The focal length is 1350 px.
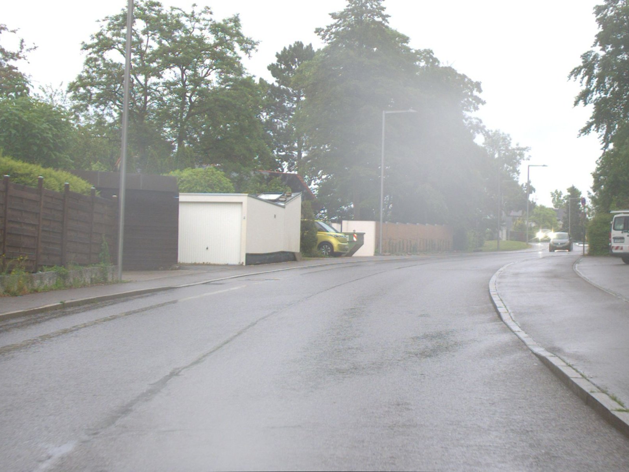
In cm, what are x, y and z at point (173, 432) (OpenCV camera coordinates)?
(-102, 142, 982)

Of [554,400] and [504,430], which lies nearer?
[504,430]

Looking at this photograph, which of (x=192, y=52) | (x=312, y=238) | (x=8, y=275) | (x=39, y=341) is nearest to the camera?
(x=39, y=341)

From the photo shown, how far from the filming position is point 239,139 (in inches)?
3077

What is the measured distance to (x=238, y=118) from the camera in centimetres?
7482

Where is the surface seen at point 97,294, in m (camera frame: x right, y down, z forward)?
(-4.20, 1.12, 26.12)

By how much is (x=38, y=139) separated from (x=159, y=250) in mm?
22055

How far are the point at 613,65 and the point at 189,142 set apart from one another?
2426cm

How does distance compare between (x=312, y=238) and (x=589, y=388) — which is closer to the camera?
(x=589, y=388)

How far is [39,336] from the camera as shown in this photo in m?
17.7

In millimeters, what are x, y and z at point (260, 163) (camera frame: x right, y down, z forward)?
(-3165, -4214, 78196)

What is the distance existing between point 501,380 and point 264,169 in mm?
65248

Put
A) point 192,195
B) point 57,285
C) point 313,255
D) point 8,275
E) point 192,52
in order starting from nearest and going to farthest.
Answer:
point 8,275 → point 57,285 → point 192,195 → point 313,255 → point 192,52

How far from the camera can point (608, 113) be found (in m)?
68.4

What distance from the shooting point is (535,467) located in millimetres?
8558

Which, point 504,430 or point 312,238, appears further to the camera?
point 312,238

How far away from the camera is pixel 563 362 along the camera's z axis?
14.1 meters

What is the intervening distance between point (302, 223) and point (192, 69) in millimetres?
23081

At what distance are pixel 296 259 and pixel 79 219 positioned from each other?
1009 inches

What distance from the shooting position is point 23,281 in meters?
25.0

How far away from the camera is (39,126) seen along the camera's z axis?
62283mm

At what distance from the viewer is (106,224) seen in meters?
31.3

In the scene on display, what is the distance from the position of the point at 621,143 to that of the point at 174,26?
2580cm
